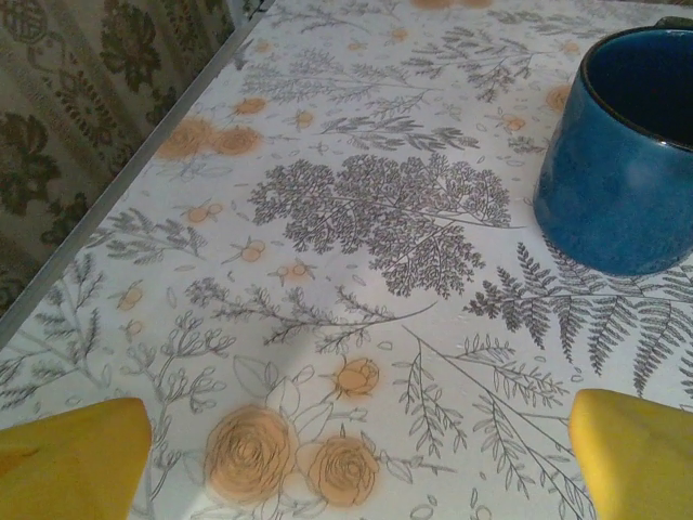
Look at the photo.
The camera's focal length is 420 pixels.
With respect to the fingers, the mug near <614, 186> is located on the right.
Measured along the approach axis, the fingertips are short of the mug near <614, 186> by 10.2cm.
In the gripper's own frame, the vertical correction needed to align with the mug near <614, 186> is 2.3cm up.
